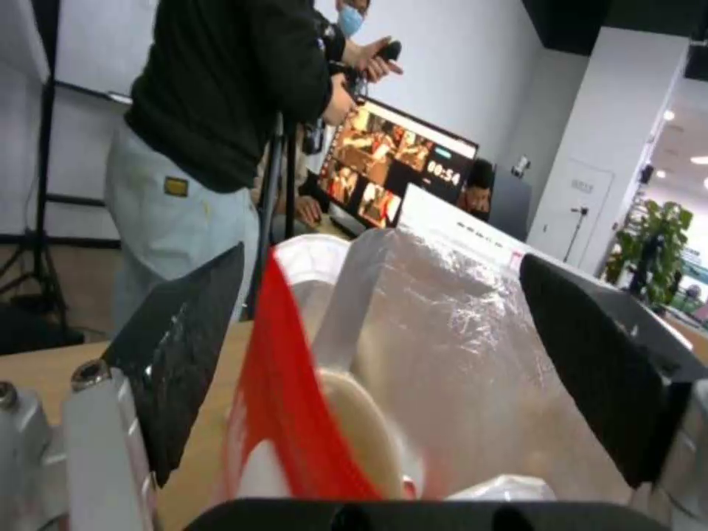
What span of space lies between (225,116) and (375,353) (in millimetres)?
589

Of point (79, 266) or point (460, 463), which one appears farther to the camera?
point (79, 266)

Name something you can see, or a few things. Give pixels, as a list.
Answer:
- beige bowl [365,423]

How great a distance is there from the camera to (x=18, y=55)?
1089 mm

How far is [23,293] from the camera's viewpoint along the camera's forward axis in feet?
5.72

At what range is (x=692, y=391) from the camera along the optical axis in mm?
72

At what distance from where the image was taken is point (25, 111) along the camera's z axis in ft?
6.80

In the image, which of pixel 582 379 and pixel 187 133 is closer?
pixel 582 379

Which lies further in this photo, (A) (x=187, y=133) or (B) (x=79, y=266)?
(B) (x=79, y=266)

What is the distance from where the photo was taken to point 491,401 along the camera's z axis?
385 millimetres

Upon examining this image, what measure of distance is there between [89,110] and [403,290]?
2.58 meters

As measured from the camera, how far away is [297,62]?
2.473ft

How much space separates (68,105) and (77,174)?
1.053 feet

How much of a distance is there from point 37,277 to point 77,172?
661 millimetres

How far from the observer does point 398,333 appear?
1.395 ft

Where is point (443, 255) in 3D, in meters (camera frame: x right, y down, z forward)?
(0.101, -0.011, 0.396)

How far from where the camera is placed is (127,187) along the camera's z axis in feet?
2.67

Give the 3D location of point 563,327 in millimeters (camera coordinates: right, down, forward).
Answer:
(61, 13, 103)
